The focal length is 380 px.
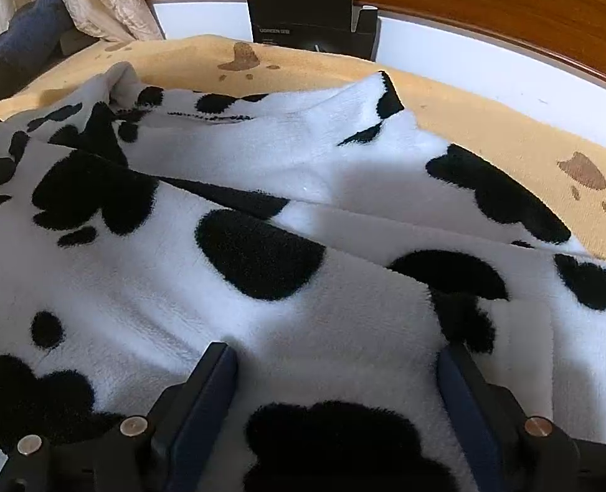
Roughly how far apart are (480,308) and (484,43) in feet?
0.775

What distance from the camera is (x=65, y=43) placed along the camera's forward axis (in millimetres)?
410

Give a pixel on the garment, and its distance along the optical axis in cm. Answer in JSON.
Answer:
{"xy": [269, 249], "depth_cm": 12.9}

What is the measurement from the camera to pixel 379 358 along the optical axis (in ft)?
0.347

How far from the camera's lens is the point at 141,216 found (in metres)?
0.148

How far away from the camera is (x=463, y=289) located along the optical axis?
12.1 centimetres

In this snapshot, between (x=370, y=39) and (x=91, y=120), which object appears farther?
(x=370, y=39)

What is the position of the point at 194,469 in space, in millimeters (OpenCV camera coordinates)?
(-25, 50, 74)

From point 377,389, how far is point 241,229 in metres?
0.071

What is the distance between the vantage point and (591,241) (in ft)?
0.558

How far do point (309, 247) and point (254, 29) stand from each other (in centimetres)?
28.7

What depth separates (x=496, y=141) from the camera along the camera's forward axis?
23.0 cm

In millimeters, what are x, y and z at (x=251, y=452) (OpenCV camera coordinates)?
(-15, 56, 93)

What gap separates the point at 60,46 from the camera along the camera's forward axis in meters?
0.407

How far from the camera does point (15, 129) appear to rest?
0.818 feet

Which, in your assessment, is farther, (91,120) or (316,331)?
(91,120)

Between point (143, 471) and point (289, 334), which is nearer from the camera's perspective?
point (143, 471)

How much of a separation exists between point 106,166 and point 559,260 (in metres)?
0.204
